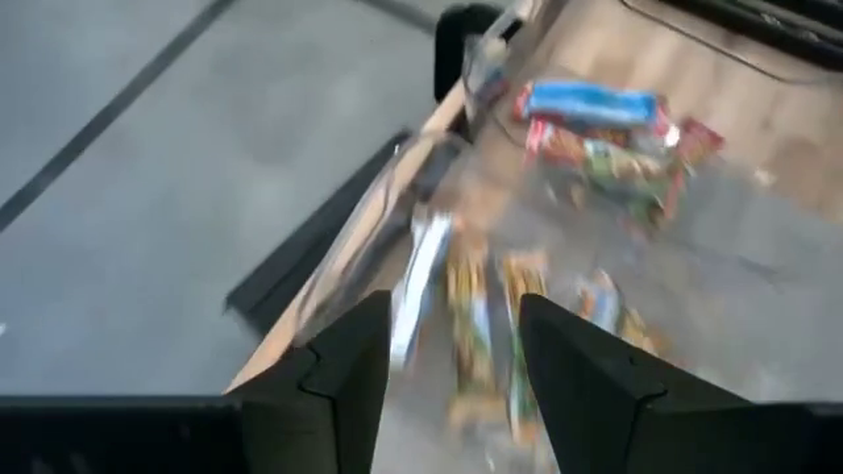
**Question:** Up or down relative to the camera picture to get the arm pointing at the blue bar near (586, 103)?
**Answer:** Up.

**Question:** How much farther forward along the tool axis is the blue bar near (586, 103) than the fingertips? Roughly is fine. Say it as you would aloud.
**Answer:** Twelve inches.

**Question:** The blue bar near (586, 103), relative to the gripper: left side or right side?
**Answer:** Right.

